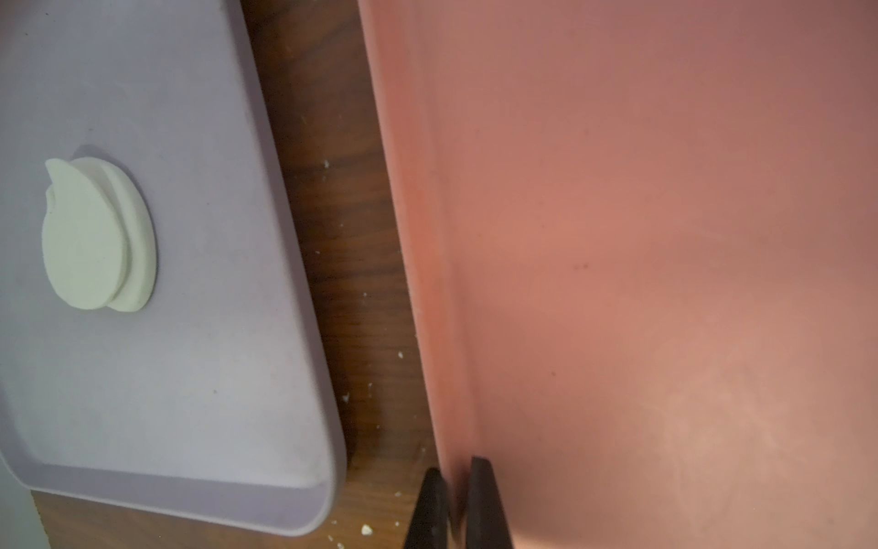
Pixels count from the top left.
Quick check: is the purple tray at column 190, row 380 on the right side of the gripper?
=> no
If someone slid the purple tray at column 190, row 380 over to the pink tray at column 666, row 239, would it travel up or down in the frame?
=> up
The purple tray at column 190, row 380: which way does the pink tray at column 666, row 239 have to move to get there, right or left?
=> left
